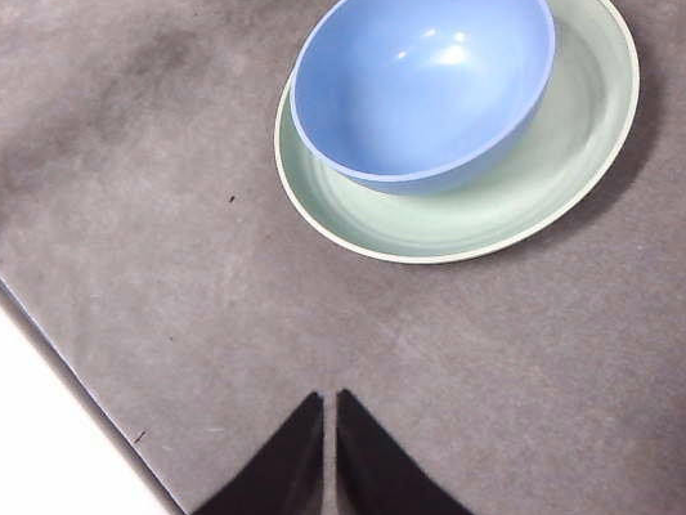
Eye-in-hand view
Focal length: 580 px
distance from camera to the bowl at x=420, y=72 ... 357 millimeters
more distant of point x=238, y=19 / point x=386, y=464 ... Point x=238, y=19
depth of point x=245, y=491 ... 81 millimeters
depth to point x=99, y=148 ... 445 millimeters
